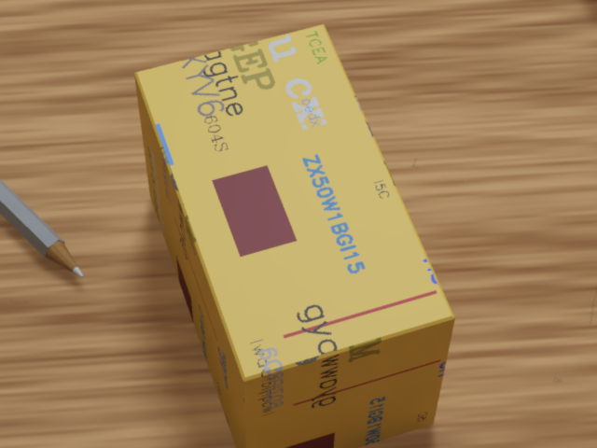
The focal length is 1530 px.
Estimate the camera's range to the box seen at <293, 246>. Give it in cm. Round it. approx. 46cm
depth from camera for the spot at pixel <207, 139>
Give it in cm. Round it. approx. 48cm
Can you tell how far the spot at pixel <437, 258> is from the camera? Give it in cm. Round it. approx. 54cm
